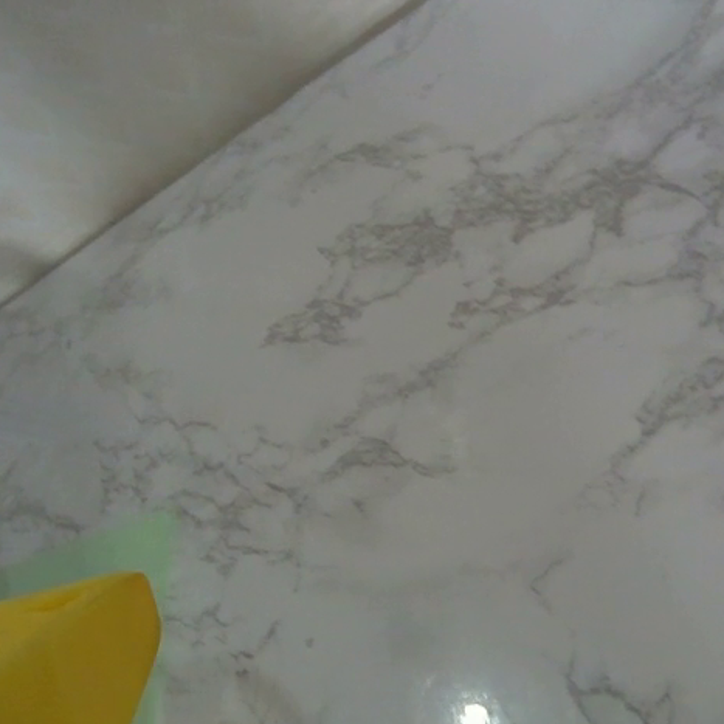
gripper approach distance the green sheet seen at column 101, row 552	19 centimetres
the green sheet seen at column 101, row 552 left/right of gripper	Left
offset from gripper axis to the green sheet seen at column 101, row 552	Left by 20 centimetres and down by 16 centimetres
